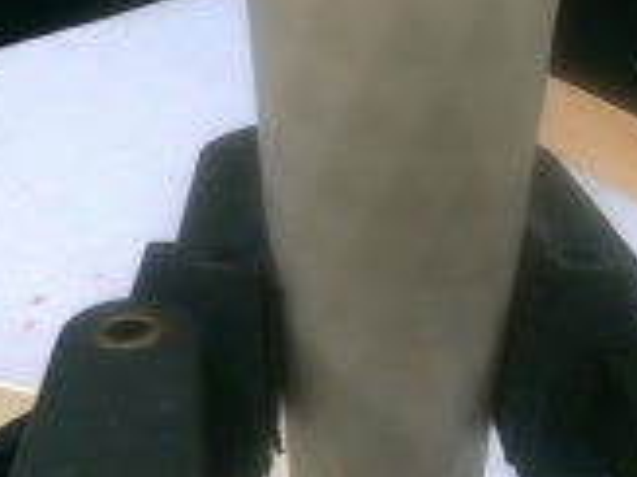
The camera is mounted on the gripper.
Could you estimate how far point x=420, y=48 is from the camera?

The camera is 61 mm from point x=420, y=48.

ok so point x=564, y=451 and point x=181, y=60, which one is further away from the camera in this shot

point x=181, y=60

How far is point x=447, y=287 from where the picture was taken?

It's about 75 mm away.

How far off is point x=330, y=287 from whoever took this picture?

About 76 mm.

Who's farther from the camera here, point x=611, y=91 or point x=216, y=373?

The more distant is point x=611, y=91.

